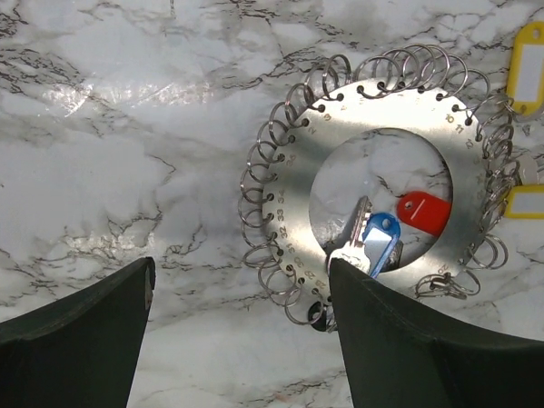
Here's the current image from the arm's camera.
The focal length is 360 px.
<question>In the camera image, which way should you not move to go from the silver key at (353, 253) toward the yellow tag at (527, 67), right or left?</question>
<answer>left</answer>
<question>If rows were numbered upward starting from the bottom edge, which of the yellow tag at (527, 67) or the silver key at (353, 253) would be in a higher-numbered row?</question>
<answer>the yellow tag</answer>
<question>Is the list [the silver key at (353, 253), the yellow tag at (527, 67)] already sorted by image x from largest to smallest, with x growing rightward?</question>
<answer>no</answer>
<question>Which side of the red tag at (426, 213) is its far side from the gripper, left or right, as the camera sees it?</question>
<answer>right</answer>
